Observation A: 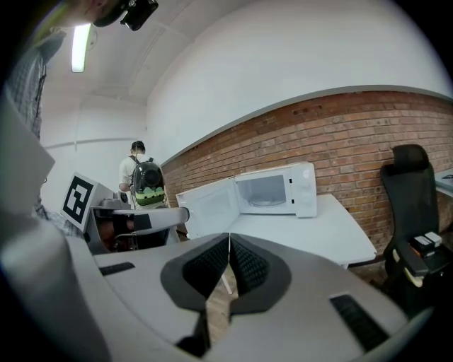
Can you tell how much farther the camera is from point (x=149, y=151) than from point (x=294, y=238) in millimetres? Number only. 1710
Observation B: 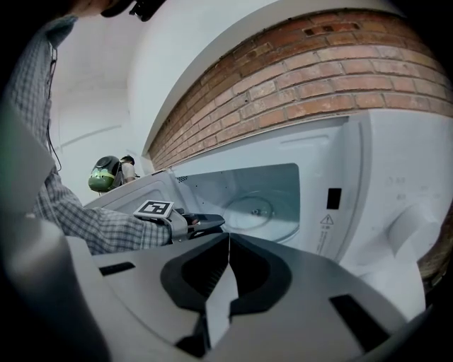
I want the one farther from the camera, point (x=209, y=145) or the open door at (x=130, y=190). point (x=209, y=145)
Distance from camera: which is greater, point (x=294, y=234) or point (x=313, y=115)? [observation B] point (x=313, y=115)
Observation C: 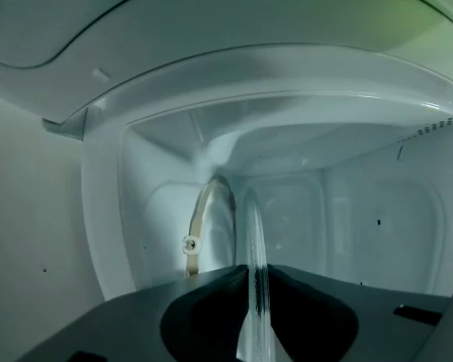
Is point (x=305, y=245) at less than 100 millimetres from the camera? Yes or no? no
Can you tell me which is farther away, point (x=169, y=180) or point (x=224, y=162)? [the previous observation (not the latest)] point (x=169, y=180)
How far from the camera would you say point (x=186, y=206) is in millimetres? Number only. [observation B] 304
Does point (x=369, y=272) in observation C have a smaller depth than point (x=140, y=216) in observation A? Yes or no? no
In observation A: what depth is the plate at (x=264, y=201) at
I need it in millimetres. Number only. 687
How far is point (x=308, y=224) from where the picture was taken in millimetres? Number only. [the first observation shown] 396
